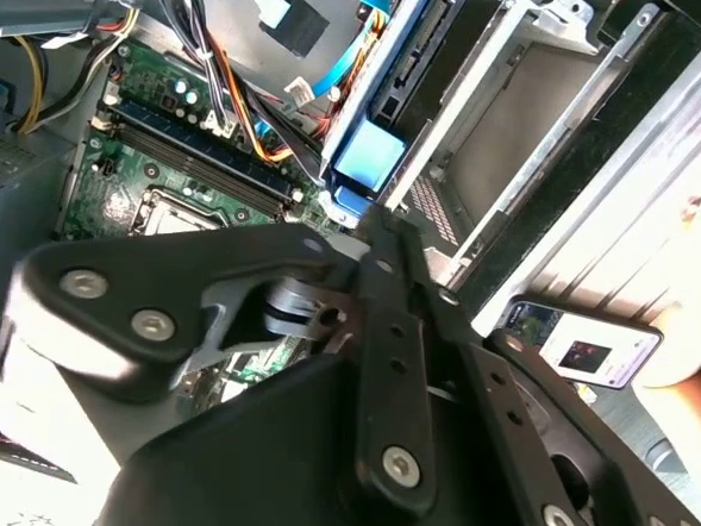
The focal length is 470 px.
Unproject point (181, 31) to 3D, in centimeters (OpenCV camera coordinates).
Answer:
(-9.5, -13.0, 26.3)

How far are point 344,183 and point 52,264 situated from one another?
162mm

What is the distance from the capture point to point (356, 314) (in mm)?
98

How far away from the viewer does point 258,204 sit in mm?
368

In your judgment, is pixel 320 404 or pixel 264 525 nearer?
pixel 264 525

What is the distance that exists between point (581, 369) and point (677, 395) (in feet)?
0.394

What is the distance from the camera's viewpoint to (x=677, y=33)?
175mm

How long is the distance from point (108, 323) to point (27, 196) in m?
0.320

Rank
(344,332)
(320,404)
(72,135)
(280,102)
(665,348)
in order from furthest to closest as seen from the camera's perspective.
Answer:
(665,348) → (72,135) → (280,102) → (344,332) → (320,404)

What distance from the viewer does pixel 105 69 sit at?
329mm

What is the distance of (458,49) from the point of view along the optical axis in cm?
19.7

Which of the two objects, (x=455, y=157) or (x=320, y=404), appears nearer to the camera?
(x=320, y=404)

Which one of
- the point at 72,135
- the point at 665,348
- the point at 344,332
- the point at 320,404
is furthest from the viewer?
the point at 665,348

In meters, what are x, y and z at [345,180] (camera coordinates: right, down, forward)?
(-0.002, -0.039, 0.223)

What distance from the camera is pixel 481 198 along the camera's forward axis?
0.291 m

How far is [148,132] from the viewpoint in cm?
33.3

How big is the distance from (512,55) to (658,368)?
1.151ft

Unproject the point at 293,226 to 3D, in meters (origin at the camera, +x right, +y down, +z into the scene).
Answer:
(-0.014, -0.009, 0.117)

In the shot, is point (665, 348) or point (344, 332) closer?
point (344, 332)

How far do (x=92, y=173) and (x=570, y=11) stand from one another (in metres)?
0.338

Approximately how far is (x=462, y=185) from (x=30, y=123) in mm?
306

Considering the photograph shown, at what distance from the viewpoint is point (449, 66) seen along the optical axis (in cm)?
20.0

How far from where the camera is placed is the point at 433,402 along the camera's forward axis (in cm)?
9.0
